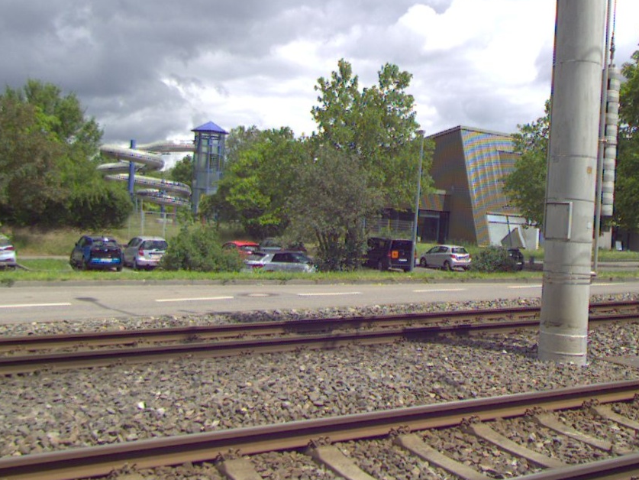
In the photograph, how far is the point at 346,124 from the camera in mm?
40273

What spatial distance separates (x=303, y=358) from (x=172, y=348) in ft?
4.31

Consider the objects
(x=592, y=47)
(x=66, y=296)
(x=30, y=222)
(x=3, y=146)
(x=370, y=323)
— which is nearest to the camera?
(x=592, y=47)

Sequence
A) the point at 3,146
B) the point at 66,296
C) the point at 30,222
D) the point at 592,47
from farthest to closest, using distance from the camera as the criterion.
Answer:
the point at 30,222
the point at 3,146
the point at 66,296
the point at 592,47

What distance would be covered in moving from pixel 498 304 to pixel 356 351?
15.5 ft

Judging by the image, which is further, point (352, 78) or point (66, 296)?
point (352, 78)

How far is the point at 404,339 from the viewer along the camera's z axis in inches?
329

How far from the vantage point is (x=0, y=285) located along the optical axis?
15289mm

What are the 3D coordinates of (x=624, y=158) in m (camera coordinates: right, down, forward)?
(11.28, -2.88, 27.11)

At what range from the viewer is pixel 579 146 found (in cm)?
789

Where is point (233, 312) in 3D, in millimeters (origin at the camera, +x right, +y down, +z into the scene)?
(-1148, 938, 10307)

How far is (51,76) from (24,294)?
71659 mm

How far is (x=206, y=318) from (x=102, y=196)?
41.2 meters

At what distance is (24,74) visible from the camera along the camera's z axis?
79637 mm

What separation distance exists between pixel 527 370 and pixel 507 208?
59383mm

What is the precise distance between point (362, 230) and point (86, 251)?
1468 cm

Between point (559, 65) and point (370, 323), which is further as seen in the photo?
point (370, 323)

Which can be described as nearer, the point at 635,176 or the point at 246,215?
the point at 635,176

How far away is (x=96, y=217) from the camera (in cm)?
4954

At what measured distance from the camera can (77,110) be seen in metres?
79.5

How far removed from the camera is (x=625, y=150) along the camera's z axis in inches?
1082

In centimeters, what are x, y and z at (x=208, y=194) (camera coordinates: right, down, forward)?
(-759, -302, 5234)

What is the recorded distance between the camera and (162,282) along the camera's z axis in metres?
16.6
